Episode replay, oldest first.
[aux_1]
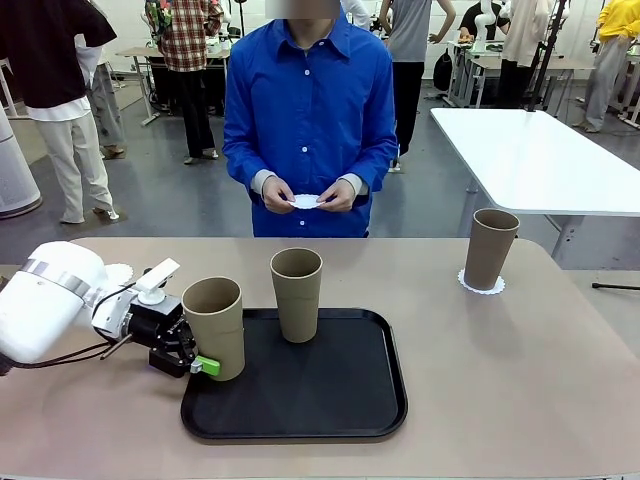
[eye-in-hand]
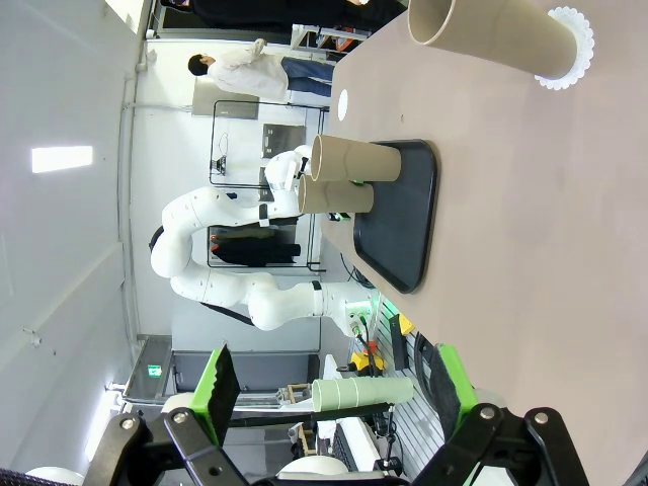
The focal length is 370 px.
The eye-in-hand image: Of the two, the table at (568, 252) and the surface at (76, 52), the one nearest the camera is the table at (568, 252).
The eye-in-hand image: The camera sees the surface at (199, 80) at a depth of 3.85 m.
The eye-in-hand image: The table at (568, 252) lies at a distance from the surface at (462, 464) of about 0.30 m.
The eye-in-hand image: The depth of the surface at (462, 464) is 0.08 m.
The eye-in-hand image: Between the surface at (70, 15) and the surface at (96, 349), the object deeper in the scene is the surface at (96, 349).
